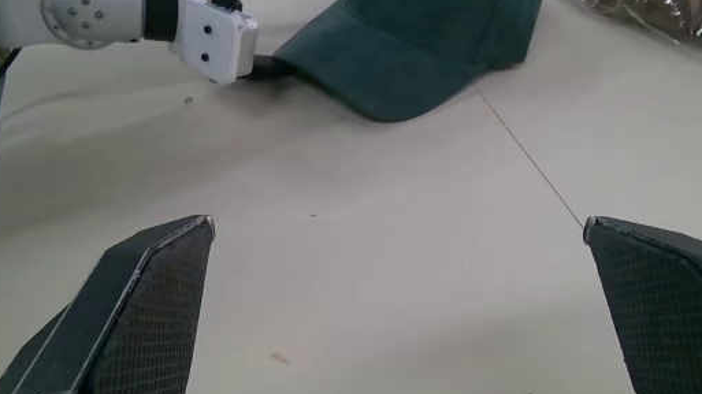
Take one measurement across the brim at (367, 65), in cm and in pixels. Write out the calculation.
True size ≈ 14.0 cm
Edges: (296, 34), (445, 99)
Apparent size = √((445 − 296)² + (99 − 34)²) = 163 px
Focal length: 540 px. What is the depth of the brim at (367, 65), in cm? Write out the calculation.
Distance from the camera = focal length × true size / apparent size = 540 × 14.0 / 163 = 46.4 cm
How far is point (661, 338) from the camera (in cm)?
7.9
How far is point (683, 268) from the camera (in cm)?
7.4
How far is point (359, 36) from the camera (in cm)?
45.3
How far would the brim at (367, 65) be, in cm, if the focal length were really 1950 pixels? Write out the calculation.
Distance from the camera = focal length × true size / apparent size = 1950 × 14.0 / 163 = 167.5 cm
